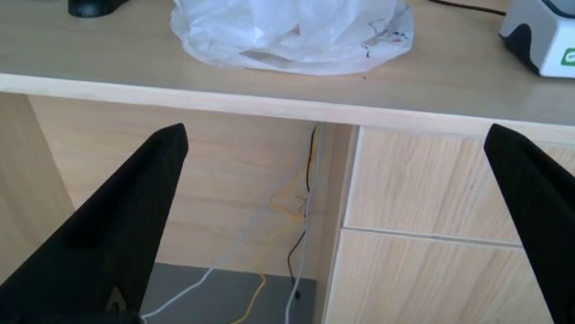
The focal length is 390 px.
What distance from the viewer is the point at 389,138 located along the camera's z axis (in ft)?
1.13

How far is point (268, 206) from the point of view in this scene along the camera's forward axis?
1097mm

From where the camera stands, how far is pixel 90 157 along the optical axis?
1.08 m

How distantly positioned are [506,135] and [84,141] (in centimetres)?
110.5

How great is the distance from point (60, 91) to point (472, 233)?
1.385 ft

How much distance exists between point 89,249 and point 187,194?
1066 mm

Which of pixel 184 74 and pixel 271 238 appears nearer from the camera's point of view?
pixel 184 74

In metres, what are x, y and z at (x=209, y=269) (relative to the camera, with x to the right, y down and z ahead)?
(-0.249, 0.349, 1.299)

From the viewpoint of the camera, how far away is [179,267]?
130.9 cm

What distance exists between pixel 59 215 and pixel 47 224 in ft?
0.15

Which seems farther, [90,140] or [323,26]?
[90,140]

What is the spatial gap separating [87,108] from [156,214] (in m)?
0.99

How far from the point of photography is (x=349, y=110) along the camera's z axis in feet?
1.07

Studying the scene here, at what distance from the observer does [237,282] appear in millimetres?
1260

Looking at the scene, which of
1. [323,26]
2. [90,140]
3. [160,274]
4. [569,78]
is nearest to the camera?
[323,26]

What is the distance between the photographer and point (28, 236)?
1.06 metres

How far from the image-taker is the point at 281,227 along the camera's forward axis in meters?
1.14

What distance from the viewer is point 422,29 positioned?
487 millimetres

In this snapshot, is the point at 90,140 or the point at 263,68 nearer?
the point at 263,68

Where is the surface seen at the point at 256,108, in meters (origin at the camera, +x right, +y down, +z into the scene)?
(-0.026, -0.045, 0.336)

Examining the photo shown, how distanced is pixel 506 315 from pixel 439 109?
0.32m

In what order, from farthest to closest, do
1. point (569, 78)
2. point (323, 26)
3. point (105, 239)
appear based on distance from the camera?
1. point (569, 78)
2. point (323, 26)
3. point (105, 239)

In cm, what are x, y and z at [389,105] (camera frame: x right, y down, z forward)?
(8.6, -4.7, 32.8)
